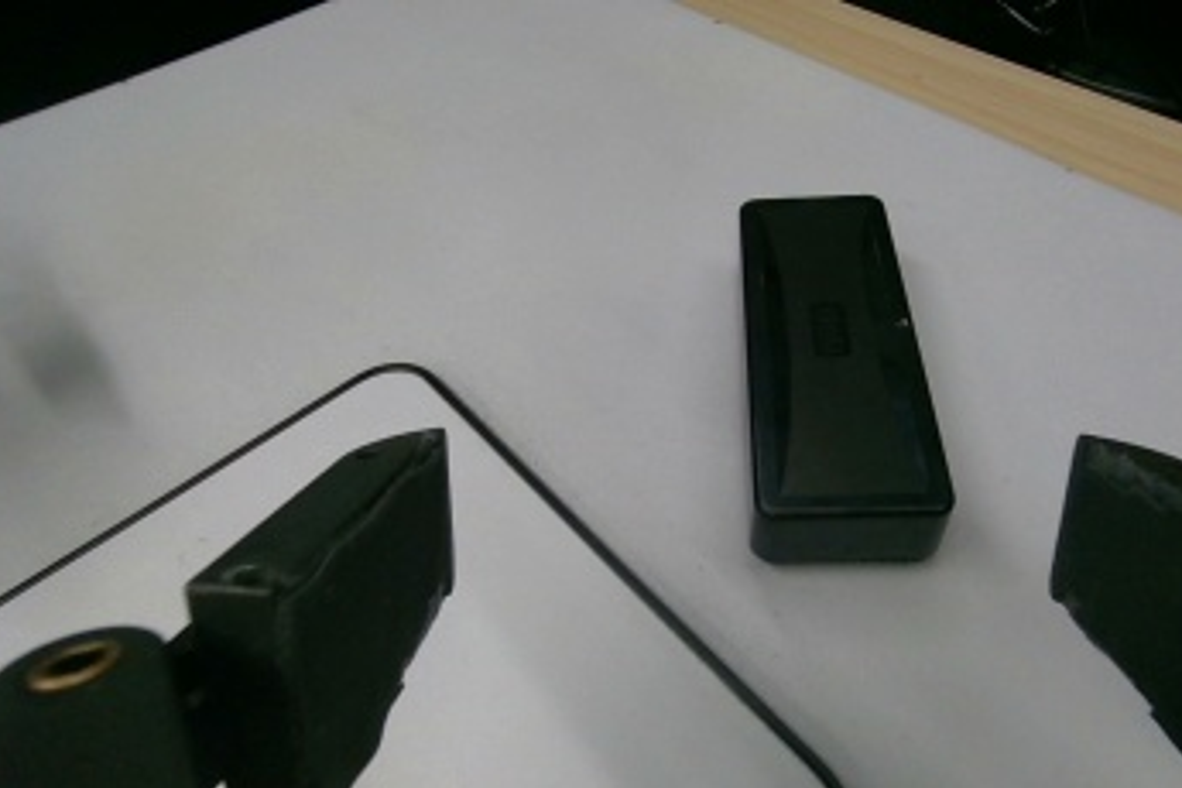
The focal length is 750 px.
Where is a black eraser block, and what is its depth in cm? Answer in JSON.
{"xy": [851, 474], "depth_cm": 18.8}
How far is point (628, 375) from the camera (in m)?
0.25
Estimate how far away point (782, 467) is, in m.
0.19
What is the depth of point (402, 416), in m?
0.24
